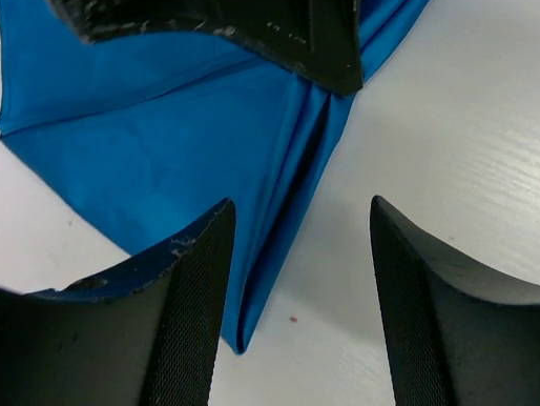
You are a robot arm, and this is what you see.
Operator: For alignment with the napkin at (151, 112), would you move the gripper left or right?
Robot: left
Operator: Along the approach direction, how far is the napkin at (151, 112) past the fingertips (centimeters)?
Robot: 9.2 centimeters more.
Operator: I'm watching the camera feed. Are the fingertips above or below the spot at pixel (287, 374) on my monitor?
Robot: The fingertips appear above the spot at pixel (287, 374) in the photo.
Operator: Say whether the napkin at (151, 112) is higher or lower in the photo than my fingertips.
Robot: In the photo, the napkin at (151, 112) appears higher than the fingertips.
